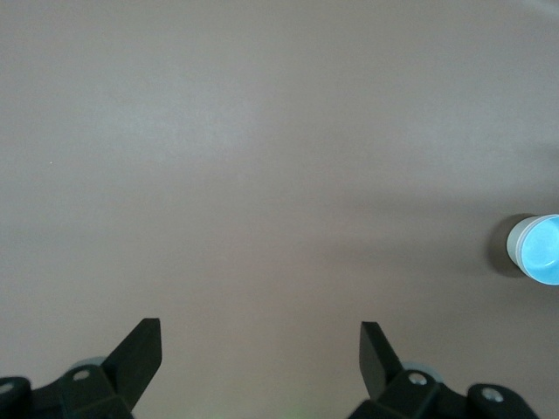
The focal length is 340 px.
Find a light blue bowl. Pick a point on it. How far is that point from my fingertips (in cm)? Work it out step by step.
Where the fingertips would meet: pixel (260, 341), depth ~ 16.4 cm
Light blue bowl: pixel (533, 243), depth ~ 58.2 cm
Ahead = object depth - fingertip depth = 58.2 - 16.4 = 41.8 cm
Right of the fingertips ~ 44.6 cm
Down from the fingertips ~ -0.9 cm
Straight-line distance = sqrt(ahead**2 + right**2 + down**2) = sqrt(41.8**2 + 44.6**2 + (-0.9)**2) = 61.1 cm
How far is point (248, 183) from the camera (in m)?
0.61
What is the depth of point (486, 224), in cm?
61.4
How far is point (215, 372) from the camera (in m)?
0.66
